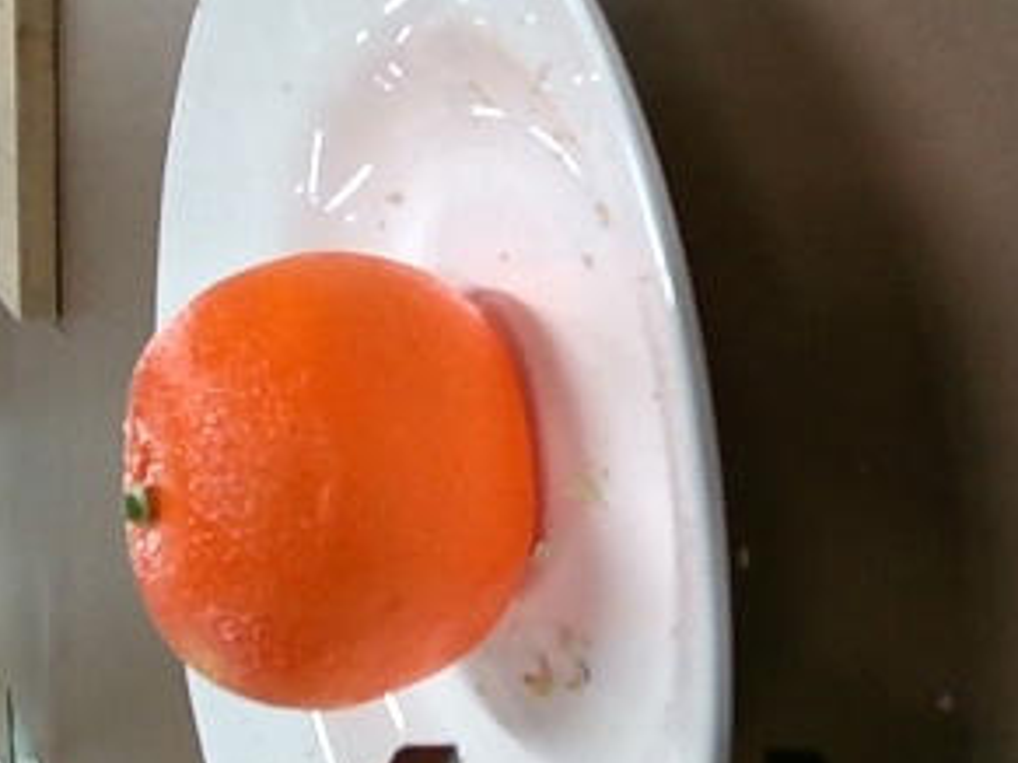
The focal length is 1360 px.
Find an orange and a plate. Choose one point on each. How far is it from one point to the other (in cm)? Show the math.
Orange: pixel (330, 456), depth: about 19.6 cm
Plate: pixel (400, 78), depth: about 24.5 cm
Offset across the image: about 6.4 cm
Depth offset = 24.5 - 19.6 = 4.9 cm
Straight-line distance = sqrt(offset across the image^2 + depth offset^2) = sqrt(6.4^2 + 4.9^2) = 8.1 cm
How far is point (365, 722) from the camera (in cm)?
28.1
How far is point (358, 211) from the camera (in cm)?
27.1
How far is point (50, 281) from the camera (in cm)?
59.3
